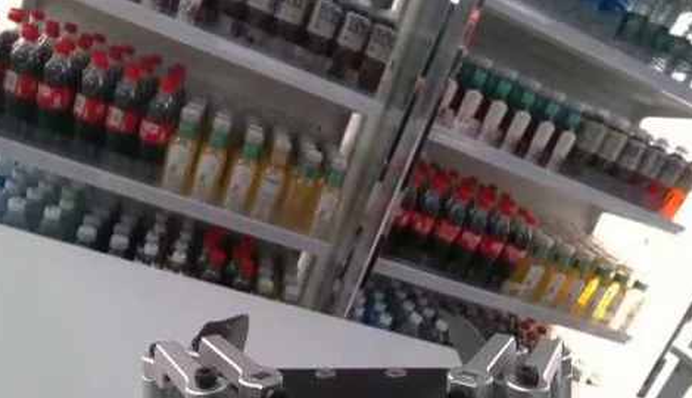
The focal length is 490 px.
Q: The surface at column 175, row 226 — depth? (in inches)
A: about 51.0in
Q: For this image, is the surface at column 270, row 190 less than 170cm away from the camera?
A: yep
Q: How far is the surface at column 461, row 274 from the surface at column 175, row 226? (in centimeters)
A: about 78.3cm
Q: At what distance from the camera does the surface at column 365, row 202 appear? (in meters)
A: about 1.094m
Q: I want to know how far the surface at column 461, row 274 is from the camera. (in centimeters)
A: about 132.2cm
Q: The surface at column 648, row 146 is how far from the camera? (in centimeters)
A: about 136.2cm
